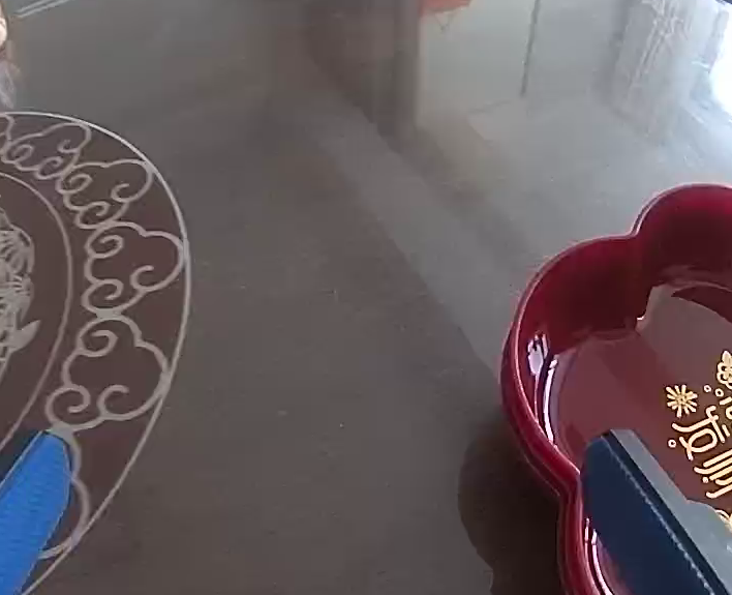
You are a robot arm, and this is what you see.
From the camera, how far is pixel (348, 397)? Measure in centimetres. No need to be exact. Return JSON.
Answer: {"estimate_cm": 23}
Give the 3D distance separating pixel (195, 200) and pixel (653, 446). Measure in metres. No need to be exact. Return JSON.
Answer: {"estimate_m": 0.22}
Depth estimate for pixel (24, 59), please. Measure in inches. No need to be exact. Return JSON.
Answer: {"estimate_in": 15}
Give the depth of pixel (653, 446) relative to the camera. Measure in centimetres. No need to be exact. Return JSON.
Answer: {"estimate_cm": 19}
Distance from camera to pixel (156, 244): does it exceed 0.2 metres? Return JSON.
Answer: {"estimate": true}
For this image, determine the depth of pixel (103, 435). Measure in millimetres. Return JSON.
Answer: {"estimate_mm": 219}
